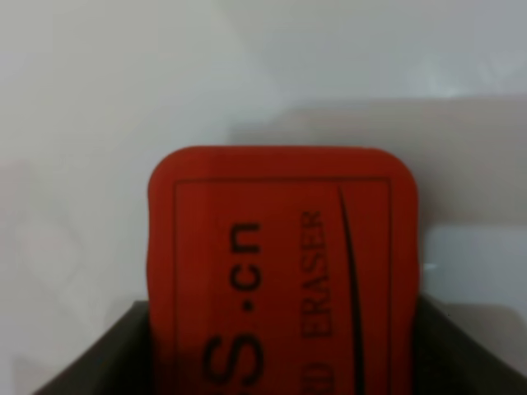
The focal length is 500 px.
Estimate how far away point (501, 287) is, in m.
0.128
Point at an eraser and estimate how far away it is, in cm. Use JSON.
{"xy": [284, 264], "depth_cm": 11.1}
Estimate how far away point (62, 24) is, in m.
0.139
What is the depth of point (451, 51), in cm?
12.0
